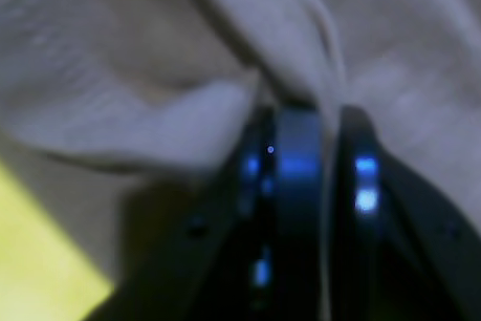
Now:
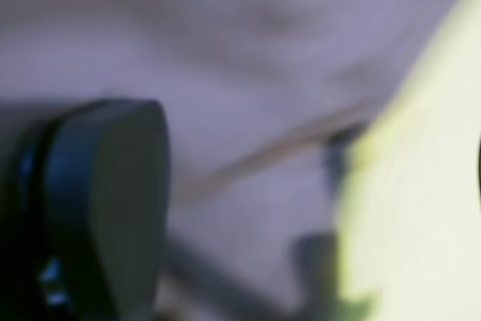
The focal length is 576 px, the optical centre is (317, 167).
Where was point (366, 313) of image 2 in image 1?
out of view
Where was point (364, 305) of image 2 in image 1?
out of view
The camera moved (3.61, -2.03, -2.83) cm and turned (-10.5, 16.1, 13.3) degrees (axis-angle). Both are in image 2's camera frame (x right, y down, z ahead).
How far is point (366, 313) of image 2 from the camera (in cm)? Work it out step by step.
Same point in image 1: out of view, so can't triangulate
Estimated depth ≈ 22.1 cm
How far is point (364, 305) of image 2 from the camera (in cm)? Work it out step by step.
Same point in image 1: out of view, so can't triangulate
Estimated depth ≈ 22.1 cm
